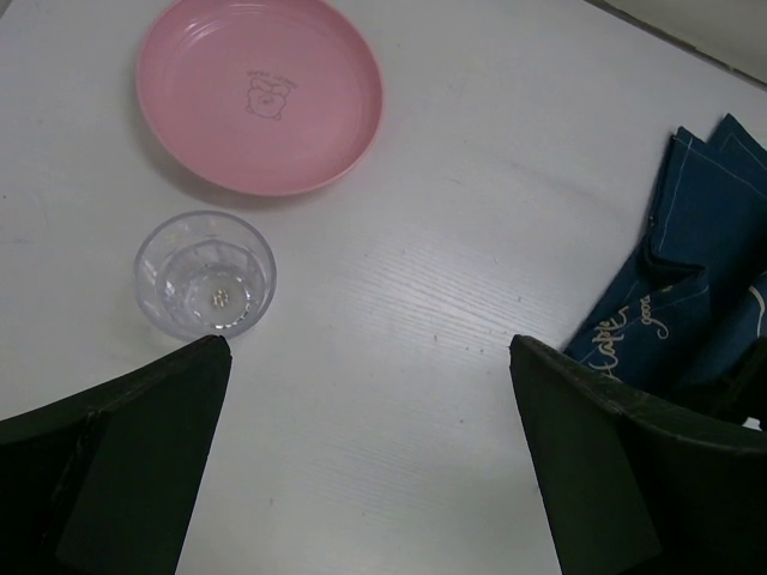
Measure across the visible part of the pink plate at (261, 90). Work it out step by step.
True size ≈ 20.0 cm
Edge pixels: (139, 97), (381, 97)
Apparent size = 381 - 139 = 242 px
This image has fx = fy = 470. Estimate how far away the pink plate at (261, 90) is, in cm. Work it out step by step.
Distance from the camera = focal length × true size / apparent size = 470 × 20.0 / 242 = 38.8 cm
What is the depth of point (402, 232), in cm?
41.3
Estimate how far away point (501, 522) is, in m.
0.383
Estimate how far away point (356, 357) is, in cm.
38.3
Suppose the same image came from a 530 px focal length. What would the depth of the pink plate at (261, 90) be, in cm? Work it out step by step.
Distance from the camera = focal length × true size / apparent size = 530 × 20.0 / 242 = 43.8 cm
